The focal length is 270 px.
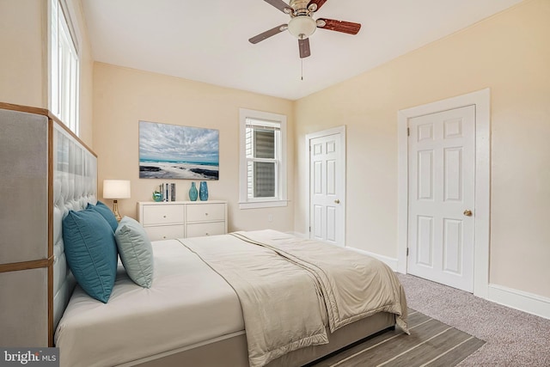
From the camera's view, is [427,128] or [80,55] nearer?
[80,55]

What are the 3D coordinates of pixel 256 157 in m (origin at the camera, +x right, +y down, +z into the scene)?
(-0.35, -0.48, 5.06)

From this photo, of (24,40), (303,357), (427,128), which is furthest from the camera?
(427,128)

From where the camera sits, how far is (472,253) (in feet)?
9.20

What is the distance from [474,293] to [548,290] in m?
0.58

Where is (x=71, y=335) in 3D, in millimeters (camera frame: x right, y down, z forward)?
(-825, 618, 1094)

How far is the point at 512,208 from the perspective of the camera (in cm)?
252

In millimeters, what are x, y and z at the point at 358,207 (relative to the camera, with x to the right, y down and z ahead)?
(1256, 361, 4039)

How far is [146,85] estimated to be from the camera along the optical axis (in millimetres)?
3930

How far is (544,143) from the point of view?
234 cm

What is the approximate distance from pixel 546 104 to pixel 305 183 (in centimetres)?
334

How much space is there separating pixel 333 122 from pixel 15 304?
4263 millimetres

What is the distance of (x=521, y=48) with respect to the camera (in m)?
2.47

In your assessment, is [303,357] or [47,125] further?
[303,357]

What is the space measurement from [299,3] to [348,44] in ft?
3.93

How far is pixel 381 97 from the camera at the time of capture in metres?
3.72

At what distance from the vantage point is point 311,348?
5.42ft

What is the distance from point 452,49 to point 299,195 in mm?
3217

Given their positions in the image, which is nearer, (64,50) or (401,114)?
(64,50)

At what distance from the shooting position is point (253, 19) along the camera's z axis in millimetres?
2670

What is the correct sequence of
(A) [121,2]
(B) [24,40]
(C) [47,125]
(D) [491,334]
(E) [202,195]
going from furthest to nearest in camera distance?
(E) [202,195], (A) [121,2], (D) [491,334], (B) [24,40], (C) [47,125]

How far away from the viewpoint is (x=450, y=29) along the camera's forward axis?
9.39 feet

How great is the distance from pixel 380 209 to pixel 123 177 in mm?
3622
